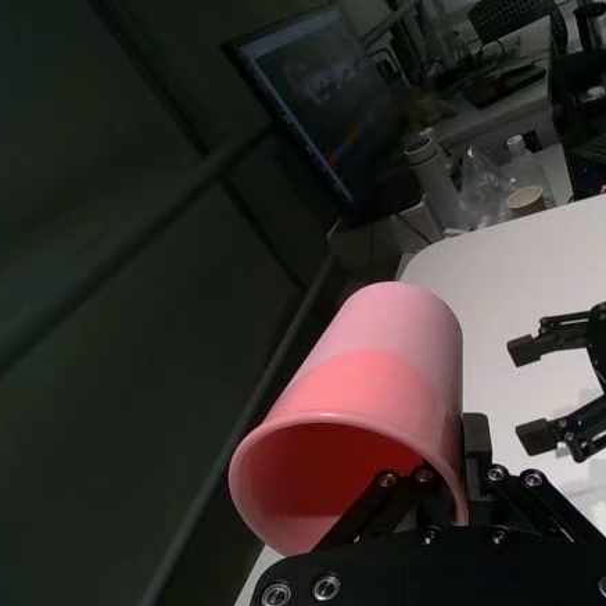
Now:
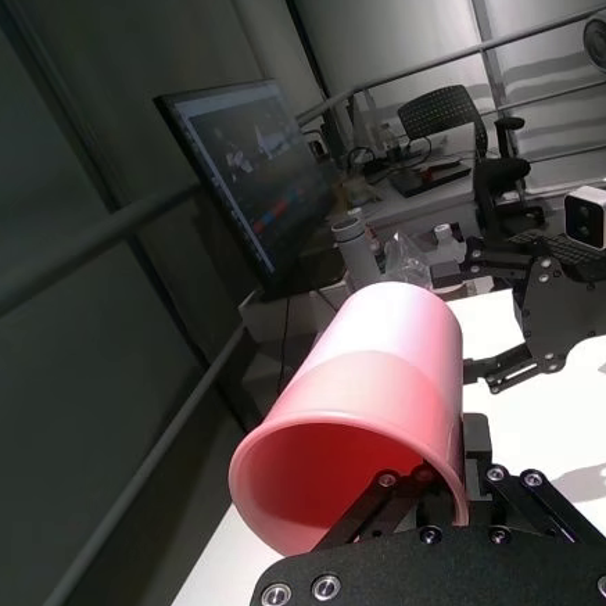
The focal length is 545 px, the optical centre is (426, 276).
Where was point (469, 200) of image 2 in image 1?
[545, 105]
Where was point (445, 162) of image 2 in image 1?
[519, 66]
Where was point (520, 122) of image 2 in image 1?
[603, 7]
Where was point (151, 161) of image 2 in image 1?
[231, 103]
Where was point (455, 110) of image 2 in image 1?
[530, 3]
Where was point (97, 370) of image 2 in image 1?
[211, 303]
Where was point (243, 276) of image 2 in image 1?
[327, 206]
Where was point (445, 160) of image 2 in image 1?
[519, 63]
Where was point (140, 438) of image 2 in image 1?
[255, 360]
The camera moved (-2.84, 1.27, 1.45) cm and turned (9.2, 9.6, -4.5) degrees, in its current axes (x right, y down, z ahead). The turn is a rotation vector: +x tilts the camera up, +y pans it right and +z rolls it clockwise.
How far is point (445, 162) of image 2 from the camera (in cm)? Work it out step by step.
In image 1: (519, 66)
Lens distortion: small
Corrected for the turn = (519, 66) rotated by (-9.2, -9.6, 4.5) degrees = (436, 168)
Shift in x = 436 - 445 = -9 px, too small to triangulate
Depth by eye ≈ 188.3 cm
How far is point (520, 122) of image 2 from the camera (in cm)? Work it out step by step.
In image 1: (603, 7)
Lens distortion: small
Corrected for the turn = (603, 7) rotated by (-9.2, -9.6, 4.5) degrees = (514, 126)
Shift in x = 514 - 520 = -6 px, too small to triangulate
Depth by eye ≈ 296.4 cm
